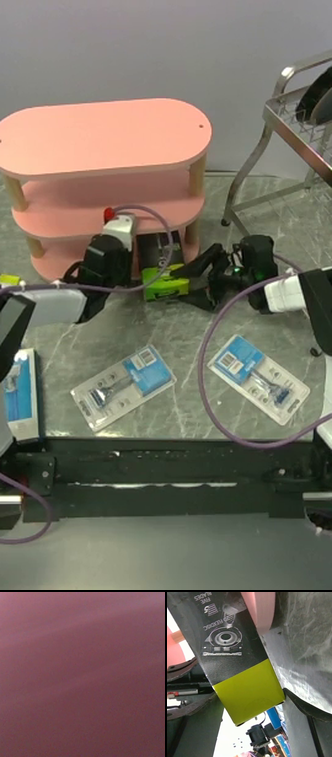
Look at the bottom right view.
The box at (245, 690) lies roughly 3 cm from the fingertips.
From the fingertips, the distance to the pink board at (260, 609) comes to 8 cm.
